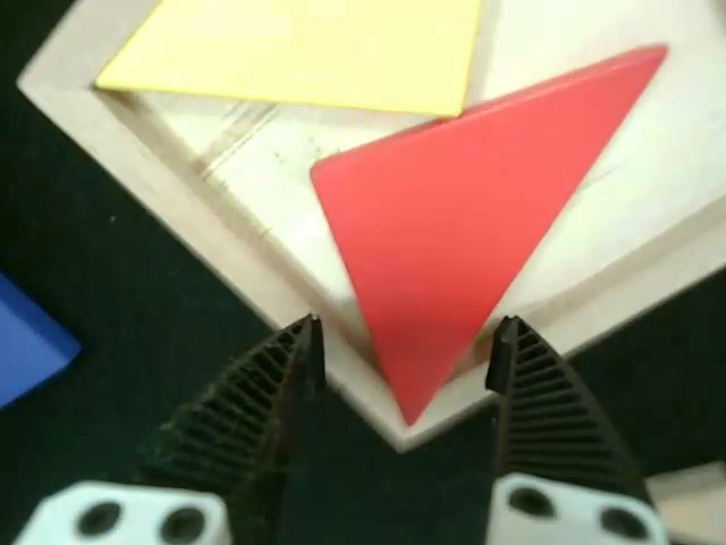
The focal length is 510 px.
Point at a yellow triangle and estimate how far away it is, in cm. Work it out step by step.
Location: (305, 52)
Endpoints: (114, 58), (471, 58)
Size in pixels = 471 - 114 = 357 px
Physical size ≈ 6.9 cm
Depth = focal length · physical size / size in pixels = 510 · 6.9 / 357 = 9.9 cm
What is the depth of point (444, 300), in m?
0.12
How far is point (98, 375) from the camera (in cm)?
13.9
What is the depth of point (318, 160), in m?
0.11
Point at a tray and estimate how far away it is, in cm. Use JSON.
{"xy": [170, 148], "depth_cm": 11.2}
